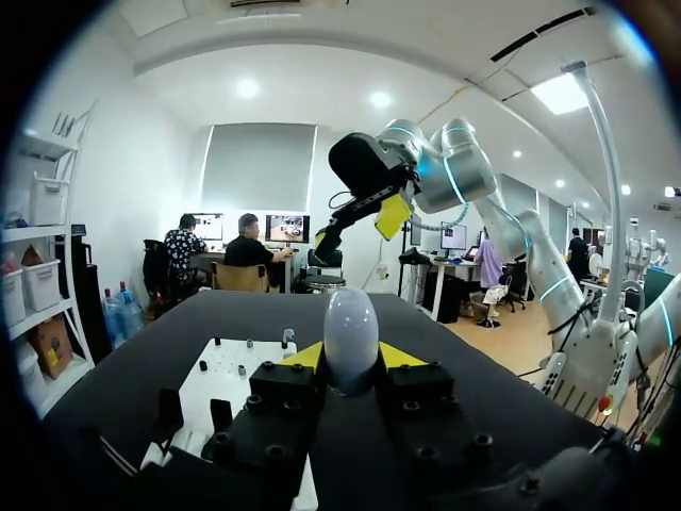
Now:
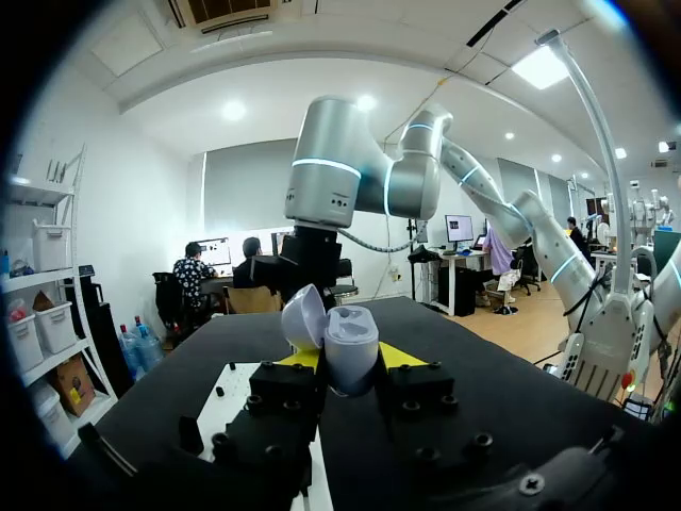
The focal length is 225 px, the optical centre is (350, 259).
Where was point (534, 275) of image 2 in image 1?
[521, 293]
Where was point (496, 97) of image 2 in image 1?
[510, 114]
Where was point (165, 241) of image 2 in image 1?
[160, 209]
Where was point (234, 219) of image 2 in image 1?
[232, 197]
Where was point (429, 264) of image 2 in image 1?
[418, 267]
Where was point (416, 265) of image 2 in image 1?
[406, 266]
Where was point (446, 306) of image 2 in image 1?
[430, 310]
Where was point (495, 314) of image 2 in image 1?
[477, 326]
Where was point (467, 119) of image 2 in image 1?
[478, 131]
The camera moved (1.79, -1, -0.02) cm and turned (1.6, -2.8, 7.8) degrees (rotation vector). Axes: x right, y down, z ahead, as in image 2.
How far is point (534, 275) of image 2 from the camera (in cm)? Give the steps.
Match in image 1: (521, 293)
Lens distortion: too large to triangulate
Depth by eye ~ 308.3 cm
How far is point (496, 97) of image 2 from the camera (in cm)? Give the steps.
Match in image 1: (510, 114)
Lens distortion: too large to triangulate
Depth by eye ~ 161.3 cm
